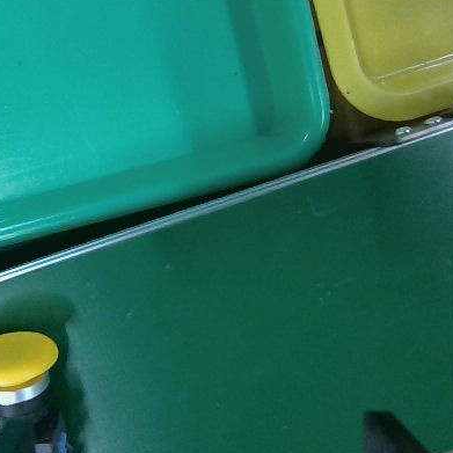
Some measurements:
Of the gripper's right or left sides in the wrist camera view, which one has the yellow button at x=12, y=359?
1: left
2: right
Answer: 1: left
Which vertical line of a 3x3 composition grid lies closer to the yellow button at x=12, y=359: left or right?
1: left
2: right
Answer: 1: left
